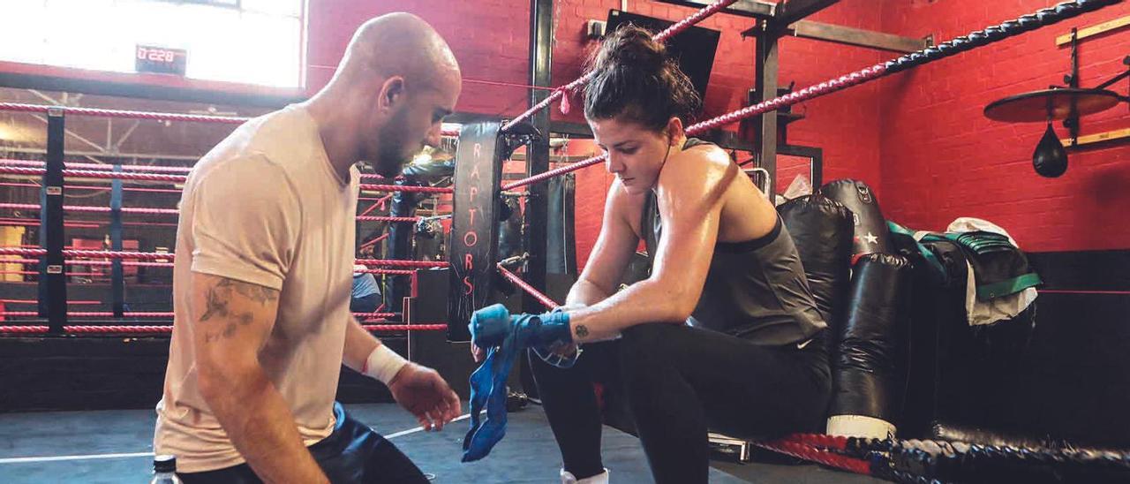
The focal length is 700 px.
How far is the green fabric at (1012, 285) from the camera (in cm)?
295.7
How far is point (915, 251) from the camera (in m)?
3.000
